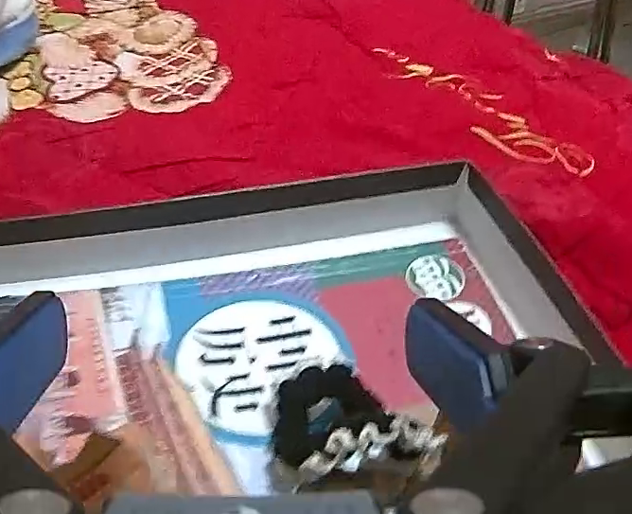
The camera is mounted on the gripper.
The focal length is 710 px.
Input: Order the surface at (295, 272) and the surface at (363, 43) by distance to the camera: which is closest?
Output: the surface at (295, 272)
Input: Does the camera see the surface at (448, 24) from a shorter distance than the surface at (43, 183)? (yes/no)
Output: no
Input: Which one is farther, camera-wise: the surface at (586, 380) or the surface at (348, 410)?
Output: the surface at (348, 410)
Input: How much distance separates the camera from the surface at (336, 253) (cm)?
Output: roughly 36.4 centimeters
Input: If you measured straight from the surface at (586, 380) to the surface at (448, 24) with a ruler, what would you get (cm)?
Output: roughly 57.2 centimeters
